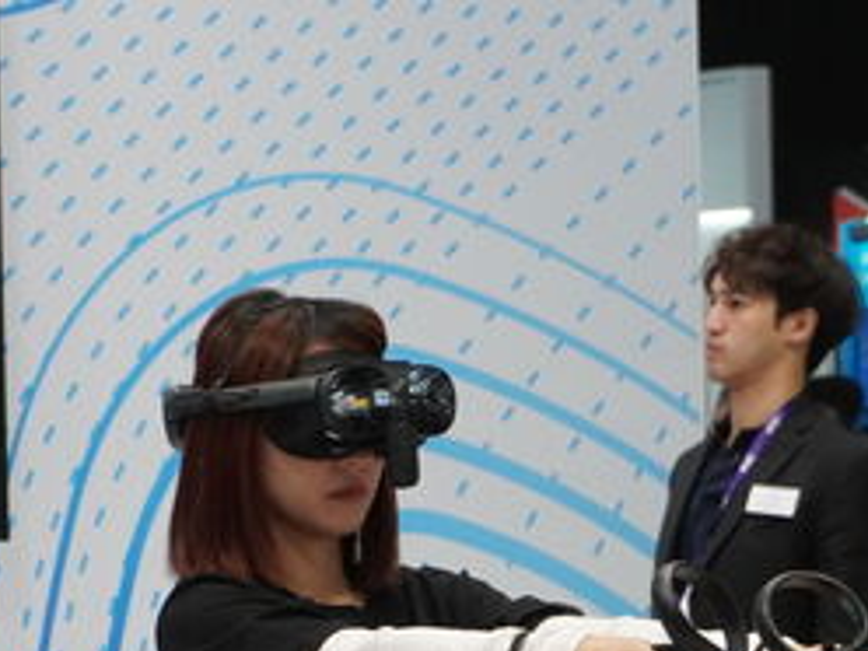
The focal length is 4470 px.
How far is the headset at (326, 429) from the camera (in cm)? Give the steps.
Edge pixels: (169, 388), (445, 433)
Actual size: about 26.3 cm
Size in pixels = sqrt((445 - 169)^2 + (433 - 388)^2) = 280 px
Distance = focal length * actual size / size in pixels = 4470 * 26.3 / 280 = 419.9 cm
